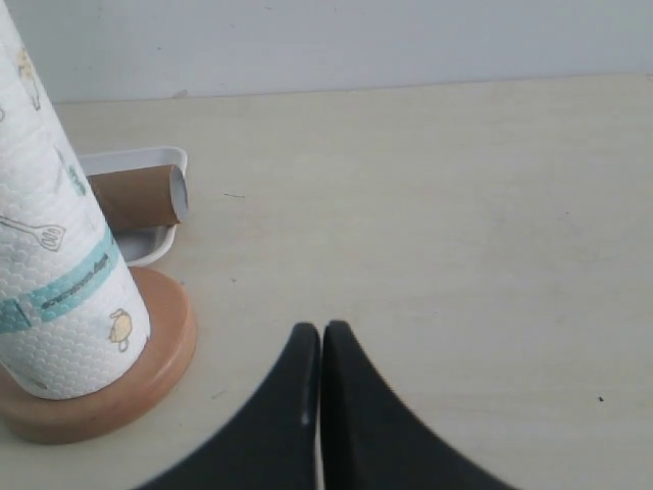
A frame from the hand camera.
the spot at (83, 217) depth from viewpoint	23.5 centimetres.
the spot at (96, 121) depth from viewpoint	63.3 centimetres.
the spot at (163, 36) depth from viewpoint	62.5 centimetres.
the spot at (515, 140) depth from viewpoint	51.5 centimetres.
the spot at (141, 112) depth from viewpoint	64.5 centimetres.
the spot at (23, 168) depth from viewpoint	20.6 centimetres.
